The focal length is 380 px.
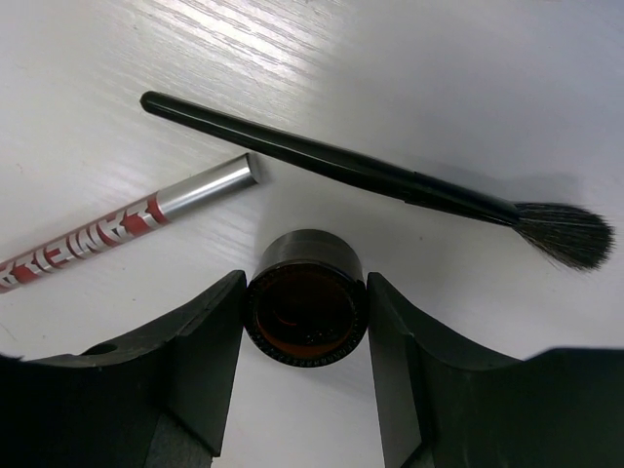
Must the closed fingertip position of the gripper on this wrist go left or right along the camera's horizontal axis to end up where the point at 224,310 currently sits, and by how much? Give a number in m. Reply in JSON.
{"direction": "left", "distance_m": 0.022}

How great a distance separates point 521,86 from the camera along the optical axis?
0.132m

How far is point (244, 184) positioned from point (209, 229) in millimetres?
29

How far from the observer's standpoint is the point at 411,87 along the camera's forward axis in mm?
134

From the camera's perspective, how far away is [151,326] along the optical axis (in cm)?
9.1

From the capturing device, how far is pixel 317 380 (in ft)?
0.606

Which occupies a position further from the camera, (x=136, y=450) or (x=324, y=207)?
(x=324, y=207)

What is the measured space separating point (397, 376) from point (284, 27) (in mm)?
115

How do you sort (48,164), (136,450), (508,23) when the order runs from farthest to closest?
1. (48,164)
2. (508,23)
3. (136,450)

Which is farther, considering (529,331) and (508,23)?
(529,331)

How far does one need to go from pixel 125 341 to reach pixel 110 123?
0.099 meters

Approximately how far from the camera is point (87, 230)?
6.00 inches

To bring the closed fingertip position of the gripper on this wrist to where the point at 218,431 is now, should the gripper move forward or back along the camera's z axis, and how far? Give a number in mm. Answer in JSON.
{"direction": "back", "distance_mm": 43}

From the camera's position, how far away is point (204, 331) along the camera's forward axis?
93mm

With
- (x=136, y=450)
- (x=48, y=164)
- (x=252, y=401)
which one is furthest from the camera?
(x=252, y=401)

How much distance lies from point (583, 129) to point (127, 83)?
6.56 inches

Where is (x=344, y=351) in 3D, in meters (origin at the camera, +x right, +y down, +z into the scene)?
(0.009, 0.043, 0.136)

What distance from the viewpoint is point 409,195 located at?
143 millimetres

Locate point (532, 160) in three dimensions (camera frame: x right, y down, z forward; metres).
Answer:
(0.079, -0.026, 0.141)

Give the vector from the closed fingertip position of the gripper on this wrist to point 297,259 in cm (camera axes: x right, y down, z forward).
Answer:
(-0.2, -1.0, -2.1)

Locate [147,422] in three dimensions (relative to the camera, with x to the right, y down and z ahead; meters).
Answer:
(-0.029, 0.032, 0.064)

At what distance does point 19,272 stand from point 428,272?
6.80 inches

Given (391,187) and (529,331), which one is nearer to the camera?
(391,187)

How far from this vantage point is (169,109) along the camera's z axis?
13.7 cm

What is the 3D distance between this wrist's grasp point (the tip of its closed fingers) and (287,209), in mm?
29

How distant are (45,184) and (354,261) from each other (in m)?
0.130

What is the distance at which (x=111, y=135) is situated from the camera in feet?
0.482
